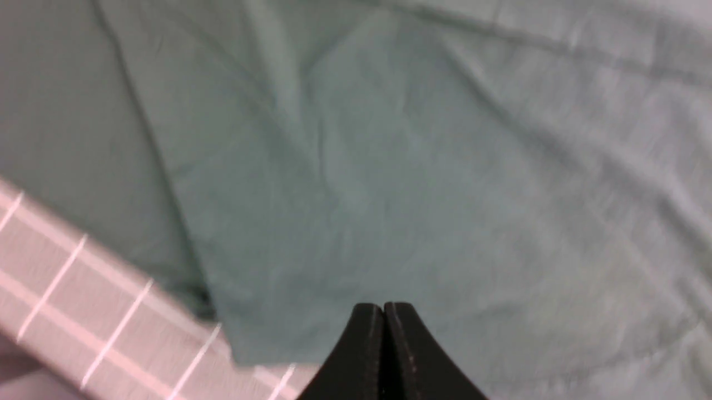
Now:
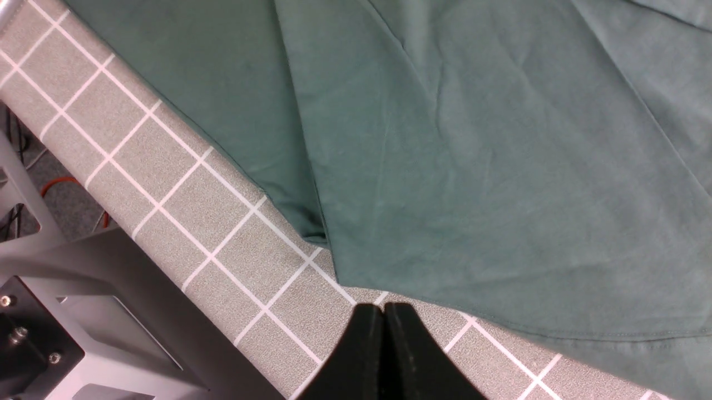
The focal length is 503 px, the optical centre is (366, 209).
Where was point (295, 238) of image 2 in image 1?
[191, 319]
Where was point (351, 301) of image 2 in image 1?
[261, 378]
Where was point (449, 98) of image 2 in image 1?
[333, 151]
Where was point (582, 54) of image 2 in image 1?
[462, 89]
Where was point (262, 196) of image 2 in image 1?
[148, 281]
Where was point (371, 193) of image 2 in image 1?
[265, 262]
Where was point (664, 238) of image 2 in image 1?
[567, 269]
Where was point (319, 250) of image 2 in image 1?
[219, 330]
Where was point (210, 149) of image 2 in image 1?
[87, 235]
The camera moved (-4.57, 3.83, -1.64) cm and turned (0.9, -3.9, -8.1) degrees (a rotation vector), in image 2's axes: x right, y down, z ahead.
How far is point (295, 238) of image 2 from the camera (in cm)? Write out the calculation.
In image 1: (191, 319)
Lens distortion: small
With the camera's turn undone = (191, 319) rotated by (-0.9, 3.9, 8.1) degrees = (214, 302)
Shift in x = 214 - 295 = -81 px
Pixels from centre = 214 - 366 = -152 px
Depth = (focal length * move right - pixels from centre * move ahead) / shift = (503 * (-4.57) - (-152) * (-1.64)) / (-81) = (-2298.71 - 249.28) / (-81) = -2547.99 / (-81) = 31.5 cm
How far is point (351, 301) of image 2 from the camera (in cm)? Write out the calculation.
In image 1: (261, 378)
Lens distortion: small
With the camera's turn undone = (261, 378) rotated by (-0.9, 3.9, 8.1) degrees = (273, 371)
Shift in x = 273 - 351 = -78 px
Pixels from centre = 273 - 366 = -93 px
Depth = (focal length * move right - pixels from centre * move ahead) / shift = (503 * (-4.57) - (-93) * (-1.64)) / (-78) = (-2298.71 - 152.52) / (-78) = -2451.23 / (-78) = 31.4 cm
